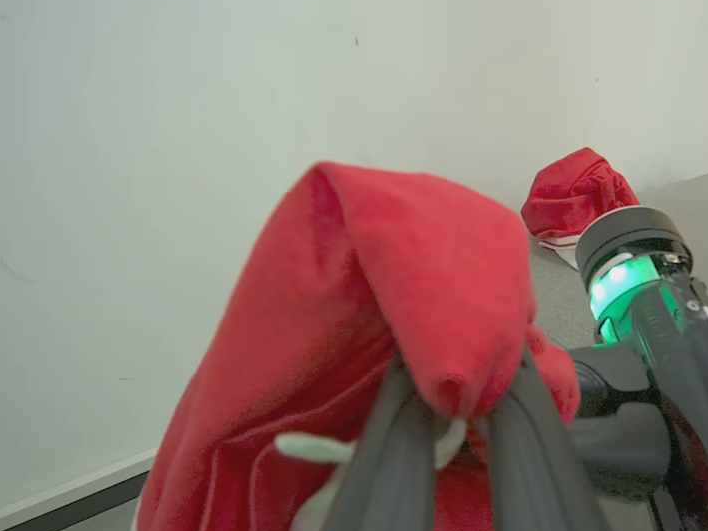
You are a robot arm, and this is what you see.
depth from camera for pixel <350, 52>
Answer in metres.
Approximately 0.649m.
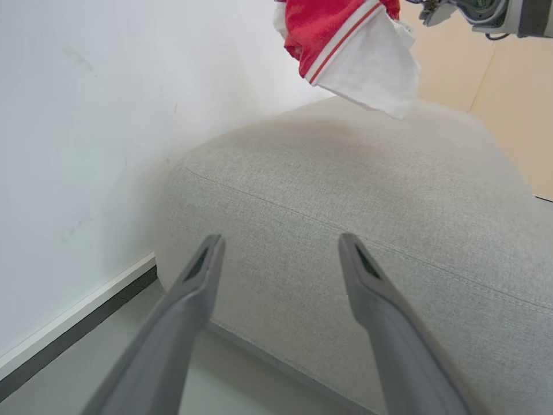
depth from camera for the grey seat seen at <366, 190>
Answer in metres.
Approximately 0.341m.
